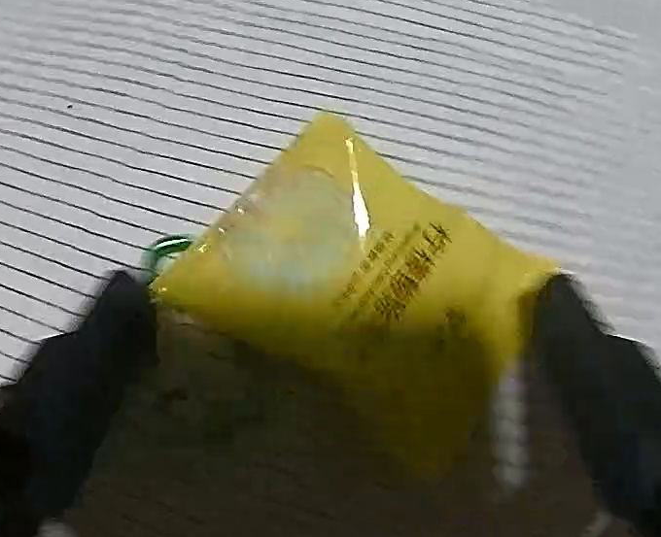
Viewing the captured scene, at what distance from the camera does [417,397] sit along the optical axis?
0.124 metres

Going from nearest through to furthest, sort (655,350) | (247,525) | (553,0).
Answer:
1. (247,525)
2. (655,350)
3. (553,0)

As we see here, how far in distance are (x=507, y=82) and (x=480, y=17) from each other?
0.087ft

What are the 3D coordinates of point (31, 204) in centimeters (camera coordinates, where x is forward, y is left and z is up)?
(13.9, 7.5, 1.3)

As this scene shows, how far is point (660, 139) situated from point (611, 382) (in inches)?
4.39

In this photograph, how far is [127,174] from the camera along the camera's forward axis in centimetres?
14.4

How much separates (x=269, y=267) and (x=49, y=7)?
11.7 centimetres

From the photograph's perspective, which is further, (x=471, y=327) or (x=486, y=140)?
(x=486, y=140)

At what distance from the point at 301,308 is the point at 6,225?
77 millimetres

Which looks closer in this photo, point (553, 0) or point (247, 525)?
point (247, 525)

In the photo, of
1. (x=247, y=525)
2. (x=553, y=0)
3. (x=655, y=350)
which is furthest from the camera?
(x=553, y=0)

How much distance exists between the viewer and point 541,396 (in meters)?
0.129

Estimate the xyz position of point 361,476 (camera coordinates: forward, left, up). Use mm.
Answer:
(120, -6, -44)

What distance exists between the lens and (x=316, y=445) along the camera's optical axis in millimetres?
122

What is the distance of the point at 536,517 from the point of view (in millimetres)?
118

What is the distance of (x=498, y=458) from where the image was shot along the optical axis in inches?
4.86

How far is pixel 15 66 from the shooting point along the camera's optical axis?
0.154 metres

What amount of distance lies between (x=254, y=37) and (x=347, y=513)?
0.425 feet

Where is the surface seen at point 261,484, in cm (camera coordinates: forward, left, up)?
(11.8, 1.4, -4.5)

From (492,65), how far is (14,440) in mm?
156

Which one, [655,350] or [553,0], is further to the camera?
[553,0]

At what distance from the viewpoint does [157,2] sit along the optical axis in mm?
167

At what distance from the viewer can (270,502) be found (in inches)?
4.61
